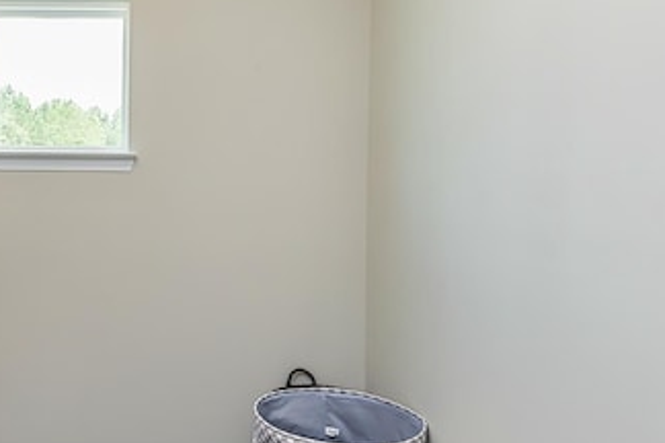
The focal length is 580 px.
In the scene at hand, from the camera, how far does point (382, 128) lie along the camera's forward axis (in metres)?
2.26

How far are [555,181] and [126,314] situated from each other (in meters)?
1.73

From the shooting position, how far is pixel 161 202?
229 centimetres

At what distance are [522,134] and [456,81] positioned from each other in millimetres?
388

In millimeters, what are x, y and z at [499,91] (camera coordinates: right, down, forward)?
(346, -284, 1361)

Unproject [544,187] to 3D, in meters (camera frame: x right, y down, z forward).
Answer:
(0.38, -0.06, 1.19)

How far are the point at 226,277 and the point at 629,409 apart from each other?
1637 mm

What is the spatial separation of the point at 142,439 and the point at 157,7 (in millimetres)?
1777

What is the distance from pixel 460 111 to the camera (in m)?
1.57

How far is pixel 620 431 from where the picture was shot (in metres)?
0.97

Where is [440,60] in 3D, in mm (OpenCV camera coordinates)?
(282, -451, 1718)

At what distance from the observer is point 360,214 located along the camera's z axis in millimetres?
2448

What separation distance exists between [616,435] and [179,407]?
176 centimetres

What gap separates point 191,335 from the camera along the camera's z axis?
2.32m

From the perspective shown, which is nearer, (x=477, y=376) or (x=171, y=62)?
(x=477, y=376)

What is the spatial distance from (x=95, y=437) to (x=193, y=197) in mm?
1072

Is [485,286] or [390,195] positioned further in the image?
[390,195]

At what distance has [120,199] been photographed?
2.26 m

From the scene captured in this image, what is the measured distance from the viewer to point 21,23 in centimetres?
226

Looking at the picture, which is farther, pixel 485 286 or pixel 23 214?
pixel 23 214

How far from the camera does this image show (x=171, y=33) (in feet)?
7.48
